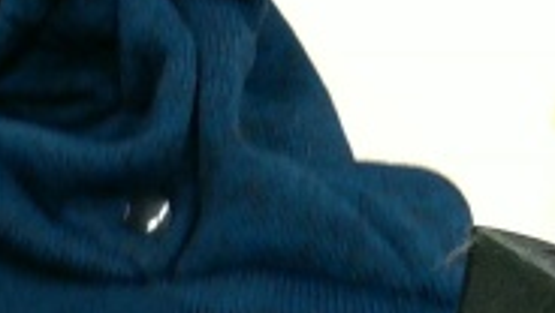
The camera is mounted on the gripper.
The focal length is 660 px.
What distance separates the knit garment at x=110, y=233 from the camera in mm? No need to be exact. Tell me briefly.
Its depth is about 158 mm.
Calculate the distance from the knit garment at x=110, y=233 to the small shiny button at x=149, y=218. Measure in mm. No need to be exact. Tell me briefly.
Best guess: 11 mm.
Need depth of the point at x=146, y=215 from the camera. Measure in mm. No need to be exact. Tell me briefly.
It's roughly 163 mm from the lens.
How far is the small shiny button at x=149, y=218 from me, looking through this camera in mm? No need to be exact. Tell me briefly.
The depth is 163 mm.
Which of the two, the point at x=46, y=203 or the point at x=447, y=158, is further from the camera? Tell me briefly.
The point at x=447, y=158, it's more distant.
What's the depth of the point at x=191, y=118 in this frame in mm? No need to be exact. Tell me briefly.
Somewhere near 172 mm.
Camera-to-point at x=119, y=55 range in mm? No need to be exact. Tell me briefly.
189 mm.
